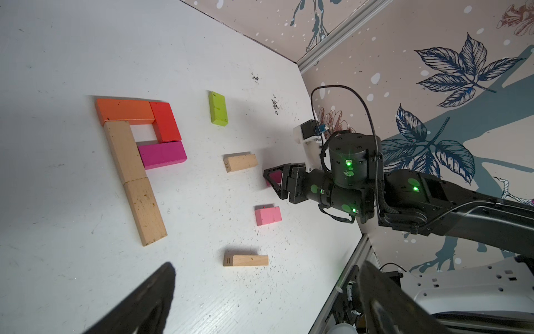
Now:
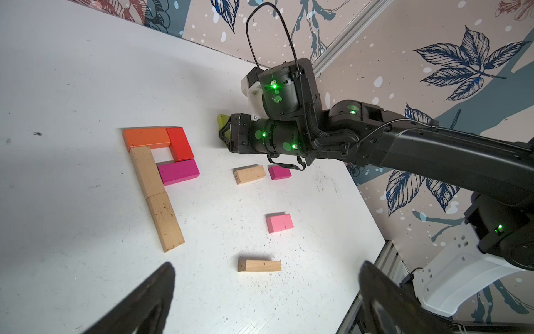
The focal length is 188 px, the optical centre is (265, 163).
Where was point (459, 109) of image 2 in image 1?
[449, 117]
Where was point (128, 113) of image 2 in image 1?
[102, 77]
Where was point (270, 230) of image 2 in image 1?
[259, 223]
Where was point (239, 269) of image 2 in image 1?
[225, 263]
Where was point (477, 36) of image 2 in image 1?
[477, 45]
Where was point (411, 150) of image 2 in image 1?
moved
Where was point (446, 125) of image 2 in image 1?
[433, 131]
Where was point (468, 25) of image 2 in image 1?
[470, 32]
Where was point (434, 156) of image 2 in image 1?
moved
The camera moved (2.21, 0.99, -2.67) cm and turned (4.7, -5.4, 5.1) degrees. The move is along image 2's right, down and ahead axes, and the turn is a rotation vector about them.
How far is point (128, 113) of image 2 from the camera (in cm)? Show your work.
In image 1: (102, 77)
Lens distortion: small, but non-square pixels can throw off triangulation
Depth ≈ 30.9 cm
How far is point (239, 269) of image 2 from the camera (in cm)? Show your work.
In image 1: (225, 263)
Lens distortion: small, but non-square pixels can throw off triangulation
Depth ≈ 30.7 cm
